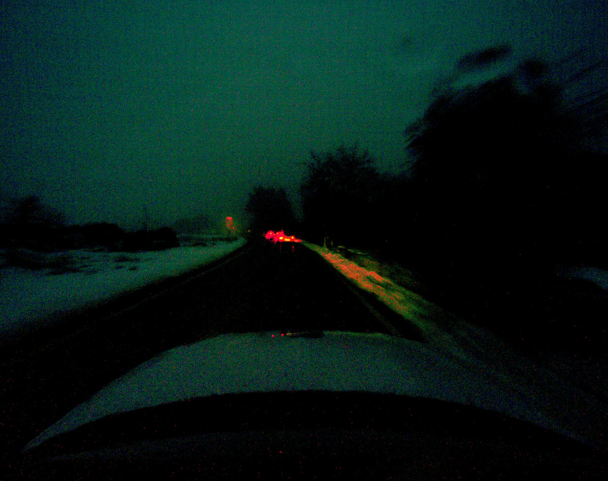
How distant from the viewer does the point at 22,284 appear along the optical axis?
7.50 m

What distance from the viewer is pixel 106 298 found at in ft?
19.6

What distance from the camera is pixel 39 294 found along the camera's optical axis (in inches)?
259

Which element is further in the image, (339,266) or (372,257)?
(339,266)

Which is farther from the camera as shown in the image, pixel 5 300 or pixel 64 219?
pixel 64 219

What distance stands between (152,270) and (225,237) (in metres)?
23.7

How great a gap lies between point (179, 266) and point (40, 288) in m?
4.52

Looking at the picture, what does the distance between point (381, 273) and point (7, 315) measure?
8.22 meters

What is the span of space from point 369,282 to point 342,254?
22.6ft

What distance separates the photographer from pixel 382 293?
19.7ft

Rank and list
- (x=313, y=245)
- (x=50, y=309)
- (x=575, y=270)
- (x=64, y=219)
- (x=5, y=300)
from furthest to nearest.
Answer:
(x=313, y=245) → (x=64, y=219) → (x=575, y=270) → (x=5, y=300) → (x=50, y=309)

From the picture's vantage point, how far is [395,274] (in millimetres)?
6963

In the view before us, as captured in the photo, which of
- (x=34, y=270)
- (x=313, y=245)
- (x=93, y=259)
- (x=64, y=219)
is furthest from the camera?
(x=313, y=245)

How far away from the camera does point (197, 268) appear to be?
11.1 metres

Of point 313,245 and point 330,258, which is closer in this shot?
point 330,258

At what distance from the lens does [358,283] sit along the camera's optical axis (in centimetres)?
737

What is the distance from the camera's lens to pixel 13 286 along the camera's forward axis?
23.6 ft

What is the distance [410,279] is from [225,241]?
26618mm

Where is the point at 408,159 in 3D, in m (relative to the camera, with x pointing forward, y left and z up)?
(5.86, -2.32, 1.76)

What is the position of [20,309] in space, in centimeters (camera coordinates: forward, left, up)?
(507, 539, -129)

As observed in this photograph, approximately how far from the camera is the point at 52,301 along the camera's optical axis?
5508 millimetres

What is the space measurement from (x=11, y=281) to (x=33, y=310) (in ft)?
14.2

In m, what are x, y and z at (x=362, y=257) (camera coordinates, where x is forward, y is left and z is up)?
(10.10, -2.22, -0.63)
